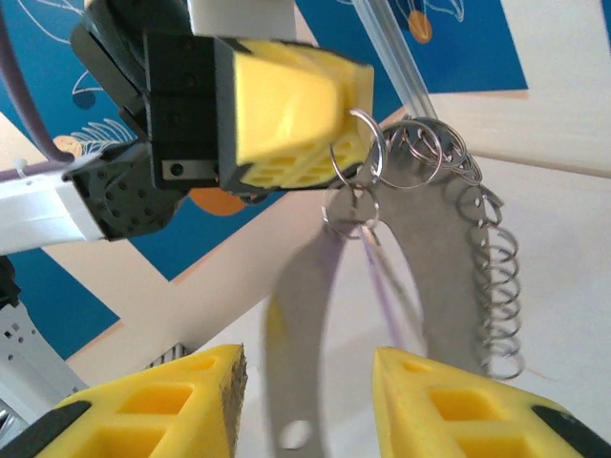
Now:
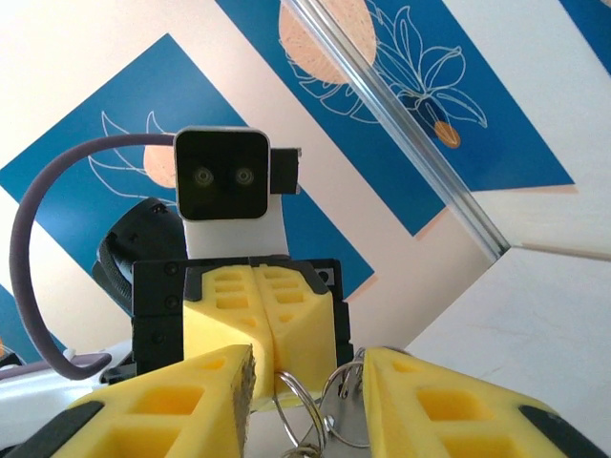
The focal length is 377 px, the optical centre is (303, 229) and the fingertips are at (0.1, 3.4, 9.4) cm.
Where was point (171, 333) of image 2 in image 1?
[189, 116]
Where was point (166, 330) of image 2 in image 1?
[183, 112]
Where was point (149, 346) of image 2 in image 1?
[165, 128]
